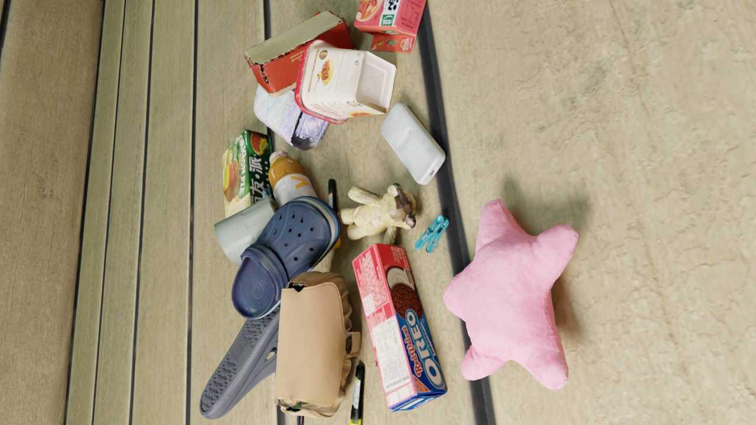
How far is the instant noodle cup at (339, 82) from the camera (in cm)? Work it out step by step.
Edges: (299, 75), (391, 96)
Real span across the line of sight ≈ 14.6 cm
Span in pixels = sqrt((391 - 299)^2 + (96 - 75)^2) = 94 px
Focal length ≈ 540 px
Distance = focal length * real span / span in pixels = 540 * 14.6 / 94 = 83.9 cm
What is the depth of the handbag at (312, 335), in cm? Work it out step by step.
Edges: (324, 272), (313, 417)
Real span across the line of sight ≈ 20.5 cm
Span in pixels = sqrt((324 - 313)^2 + (417 - 272)^2) = 145 px
Distance = focal length * real span / span in pixels = 540 * 20.5 / 145 = 76.3 cm
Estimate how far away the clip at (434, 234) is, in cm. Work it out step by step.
Edges: (443, 215), (418, 250)
Real span across the line of sight ≈ 5.5 cm
Span in pixels = sqrt((443 - 418)^2 + (250 - 215)^2) = 43 px
Distance = focal length * real span / span in pixels = 540 * 5.5 / 43 = 69.1 cm
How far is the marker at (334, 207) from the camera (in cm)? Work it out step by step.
Edges: (331, 178), (336, 248)
Real span across the line of sight ≈ 11.5 cm
Span in pixels = sqrt((336 - 331)^2 + (248 - 178)^2) = 70 px
Distance = focal length * real span / span in pixels = 540 * 11.5 / 70 = 88.7 cm
